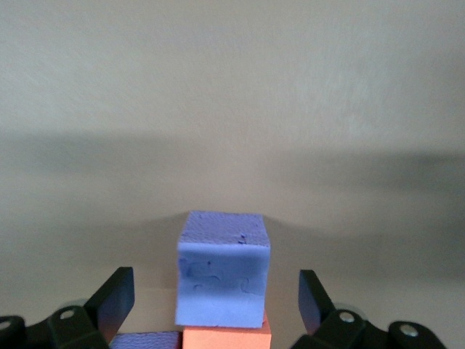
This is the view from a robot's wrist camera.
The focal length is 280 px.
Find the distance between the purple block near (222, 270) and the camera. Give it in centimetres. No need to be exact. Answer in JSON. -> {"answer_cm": 17}
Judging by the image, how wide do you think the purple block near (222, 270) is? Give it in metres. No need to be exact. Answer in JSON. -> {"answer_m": 0.05}
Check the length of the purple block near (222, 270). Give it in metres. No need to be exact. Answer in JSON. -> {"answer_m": 0.08}
